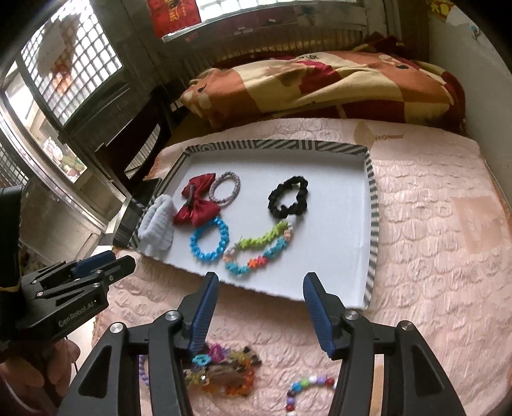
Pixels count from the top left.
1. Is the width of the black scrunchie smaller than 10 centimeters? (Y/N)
Y
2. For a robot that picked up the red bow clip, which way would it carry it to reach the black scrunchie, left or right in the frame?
Right
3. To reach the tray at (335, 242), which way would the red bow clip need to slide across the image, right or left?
Right
